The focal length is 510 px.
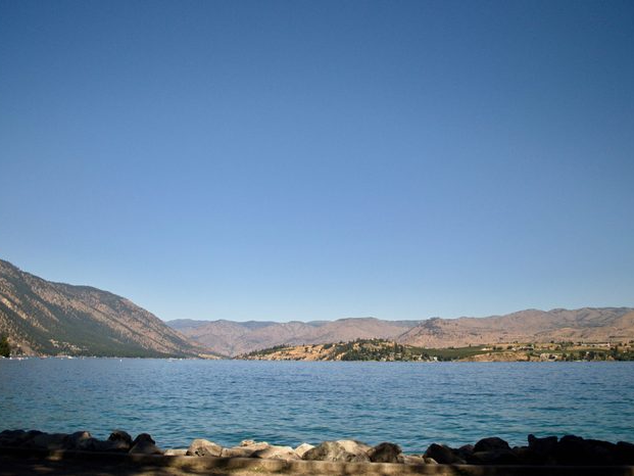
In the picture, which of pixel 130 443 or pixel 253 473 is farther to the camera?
pixel 130 443

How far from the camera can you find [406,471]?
583 inches

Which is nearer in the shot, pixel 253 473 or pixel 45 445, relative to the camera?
pixel 253 473

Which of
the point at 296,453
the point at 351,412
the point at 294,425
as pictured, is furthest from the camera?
the point at 351,412

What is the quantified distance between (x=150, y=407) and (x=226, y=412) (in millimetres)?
12402

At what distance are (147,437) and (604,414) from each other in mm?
61100

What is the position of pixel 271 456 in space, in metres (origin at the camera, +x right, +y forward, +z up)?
(-1.66, 18.38, -7.93)

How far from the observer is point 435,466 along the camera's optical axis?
14947 mm

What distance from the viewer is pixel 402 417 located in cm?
5685

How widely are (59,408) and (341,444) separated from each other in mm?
57796

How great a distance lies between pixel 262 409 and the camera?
217ft

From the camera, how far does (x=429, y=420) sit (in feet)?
177

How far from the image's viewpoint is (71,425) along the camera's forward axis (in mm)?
47927

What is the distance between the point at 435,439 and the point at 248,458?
28.5 meters

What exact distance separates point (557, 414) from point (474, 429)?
847 inches

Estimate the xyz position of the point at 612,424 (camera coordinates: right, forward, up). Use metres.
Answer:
(31.04, 52.62, -19.68)

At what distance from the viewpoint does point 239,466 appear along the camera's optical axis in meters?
15.7

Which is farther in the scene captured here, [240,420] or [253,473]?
[240,420]

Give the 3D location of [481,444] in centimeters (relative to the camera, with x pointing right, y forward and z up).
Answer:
(671, 2050, -846)

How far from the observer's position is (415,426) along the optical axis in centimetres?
4904

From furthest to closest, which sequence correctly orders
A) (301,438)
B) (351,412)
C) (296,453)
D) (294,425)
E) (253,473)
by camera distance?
(351,412), (294,425), (301,438), (296,453), (253,473)

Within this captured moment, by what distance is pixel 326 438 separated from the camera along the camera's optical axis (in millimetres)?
41029

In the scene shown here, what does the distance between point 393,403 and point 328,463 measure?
204ft
